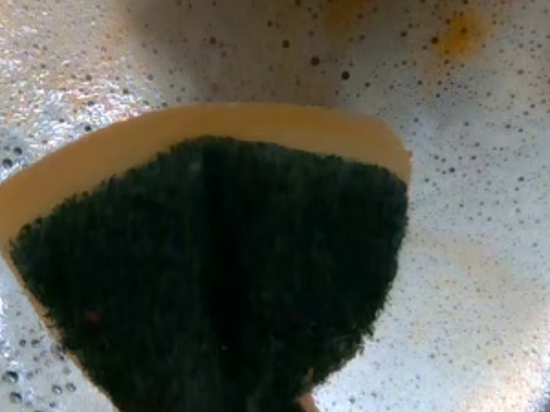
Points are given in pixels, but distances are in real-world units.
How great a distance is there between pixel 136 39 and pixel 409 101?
0.190 ft

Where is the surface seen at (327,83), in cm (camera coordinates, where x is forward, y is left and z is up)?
(12.4, -1.0, 2.5)

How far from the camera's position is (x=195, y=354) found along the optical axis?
0.072 m

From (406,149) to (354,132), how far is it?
12 millimetres

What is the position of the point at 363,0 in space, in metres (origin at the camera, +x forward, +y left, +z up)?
(0.118, -0.017, 0.040)

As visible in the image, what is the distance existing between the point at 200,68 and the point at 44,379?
89 millimetres

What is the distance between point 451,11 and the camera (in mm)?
120

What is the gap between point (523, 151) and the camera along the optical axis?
13.3 centimetres

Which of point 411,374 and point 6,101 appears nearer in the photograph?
point 6,101

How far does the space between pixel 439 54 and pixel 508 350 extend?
77 millimetres

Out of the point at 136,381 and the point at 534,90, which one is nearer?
the point at 136,381

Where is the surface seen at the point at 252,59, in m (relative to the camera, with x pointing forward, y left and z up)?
(0.121, 0.005, 0.030)

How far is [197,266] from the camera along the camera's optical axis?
7.3cm

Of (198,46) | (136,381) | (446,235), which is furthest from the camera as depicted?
(446,235)

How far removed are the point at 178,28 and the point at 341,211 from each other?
0.198 ft

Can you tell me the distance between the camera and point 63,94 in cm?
12.1

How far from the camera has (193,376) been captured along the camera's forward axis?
0.072m

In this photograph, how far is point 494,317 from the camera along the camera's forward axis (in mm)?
149

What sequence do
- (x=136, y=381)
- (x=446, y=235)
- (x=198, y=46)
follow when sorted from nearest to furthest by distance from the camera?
1. (x=136, y=381)
2. (x=198, y=46)
3. (x=446, y=235)

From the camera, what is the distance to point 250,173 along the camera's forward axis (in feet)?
0.248

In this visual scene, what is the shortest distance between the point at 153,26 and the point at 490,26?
0.221ft

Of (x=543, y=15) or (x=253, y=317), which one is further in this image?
(x=543, y=15)

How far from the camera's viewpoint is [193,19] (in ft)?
0.384
